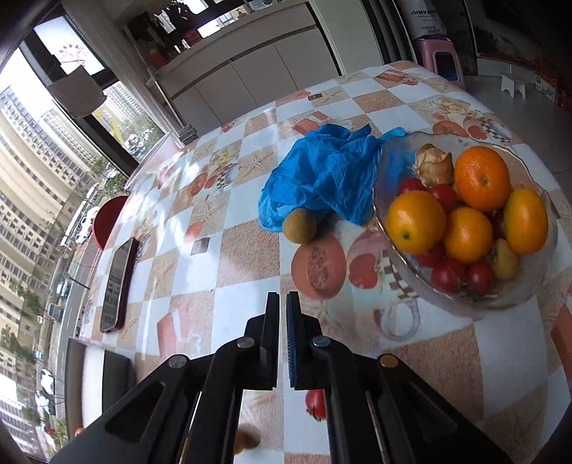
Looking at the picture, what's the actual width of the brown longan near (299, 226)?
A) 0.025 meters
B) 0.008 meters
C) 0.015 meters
A) 0.025 meters
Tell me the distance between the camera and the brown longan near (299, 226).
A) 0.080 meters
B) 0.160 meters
B) 0.160 meters
